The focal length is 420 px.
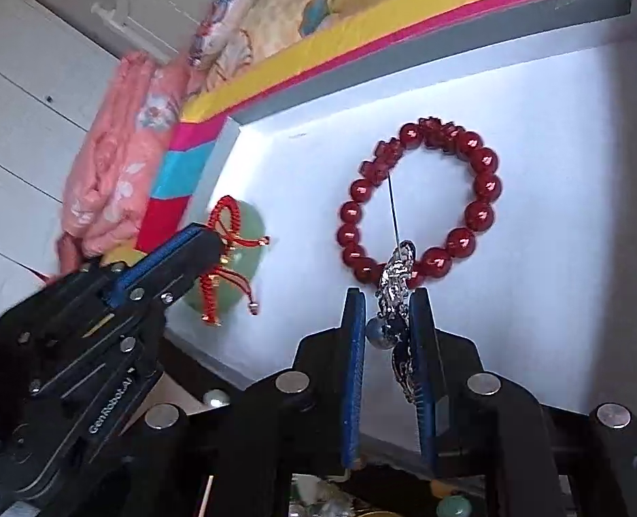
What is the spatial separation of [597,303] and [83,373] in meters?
0.178

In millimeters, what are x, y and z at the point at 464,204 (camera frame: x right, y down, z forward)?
(56, -20, 152)

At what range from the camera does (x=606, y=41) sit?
0.386ft

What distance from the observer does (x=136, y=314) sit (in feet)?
0.508

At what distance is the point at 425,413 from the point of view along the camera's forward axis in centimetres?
7.4

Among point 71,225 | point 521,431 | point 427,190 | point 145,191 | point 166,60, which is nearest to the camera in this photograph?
point 521,431

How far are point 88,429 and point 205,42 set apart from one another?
3.072 ft

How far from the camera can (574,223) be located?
4.57 inches

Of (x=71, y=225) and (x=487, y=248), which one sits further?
(x=71, y=225)

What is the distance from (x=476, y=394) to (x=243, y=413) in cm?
4.4

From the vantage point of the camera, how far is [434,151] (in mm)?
173

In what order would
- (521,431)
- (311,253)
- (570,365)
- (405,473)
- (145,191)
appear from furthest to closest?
1. (145,191)
2. (311,253)
3. (405,473)
4. (570,365)
5. (521,431)

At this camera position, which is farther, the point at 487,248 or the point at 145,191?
the point at 145,191

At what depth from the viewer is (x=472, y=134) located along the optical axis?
0.486 ft

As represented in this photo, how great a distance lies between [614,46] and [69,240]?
1530mm

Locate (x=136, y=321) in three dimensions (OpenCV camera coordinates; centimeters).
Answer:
(-7.2, 2.6, 15.2)

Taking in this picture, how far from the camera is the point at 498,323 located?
0.126 metres

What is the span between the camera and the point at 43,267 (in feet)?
6.244

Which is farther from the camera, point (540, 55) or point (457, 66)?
point (457, 66)

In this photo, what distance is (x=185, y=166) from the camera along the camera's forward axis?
44.6 cm

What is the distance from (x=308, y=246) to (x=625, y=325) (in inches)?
6.04

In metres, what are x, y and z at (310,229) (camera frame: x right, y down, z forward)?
(-0.004, -0.015, 0.220)
